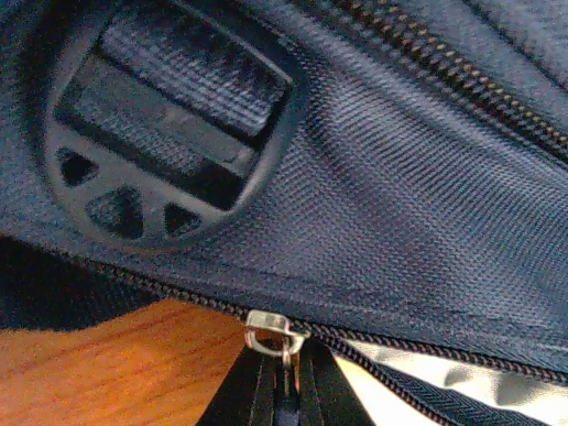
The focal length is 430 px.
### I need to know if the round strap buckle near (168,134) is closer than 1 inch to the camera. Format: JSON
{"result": false}

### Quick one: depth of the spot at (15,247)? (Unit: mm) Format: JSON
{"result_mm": 77}

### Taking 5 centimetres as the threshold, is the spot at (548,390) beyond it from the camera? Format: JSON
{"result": true}

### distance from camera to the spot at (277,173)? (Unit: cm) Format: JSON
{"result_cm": 6.6}

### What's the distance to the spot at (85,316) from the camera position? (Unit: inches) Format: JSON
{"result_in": 3.2}

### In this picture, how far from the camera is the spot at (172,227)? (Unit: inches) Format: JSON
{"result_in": 2.4}

